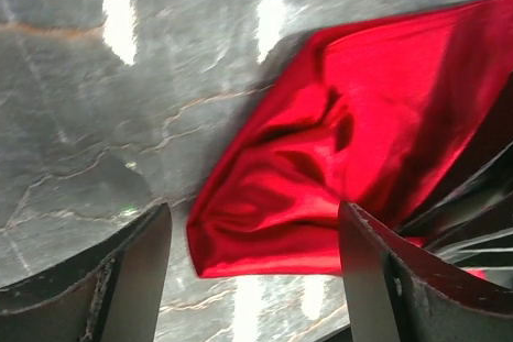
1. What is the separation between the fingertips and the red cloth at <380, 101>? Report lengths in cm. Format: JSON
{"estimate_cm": 9}
